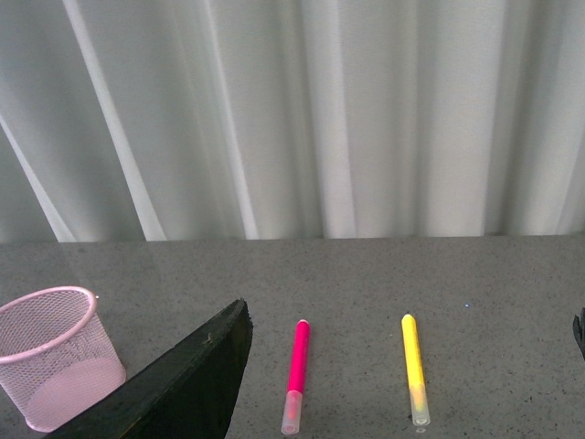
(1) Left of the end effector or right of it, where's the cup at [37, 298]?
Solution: left
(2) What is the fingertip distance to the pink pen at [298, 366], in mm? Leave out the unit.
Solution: 410
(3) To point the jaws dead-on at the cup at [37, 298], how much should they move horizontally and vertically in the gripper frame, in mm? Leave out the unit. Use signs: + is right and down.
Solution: [-256, 207]
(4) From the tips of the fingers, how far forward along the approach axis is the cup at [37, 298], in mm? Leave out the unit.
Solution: 288
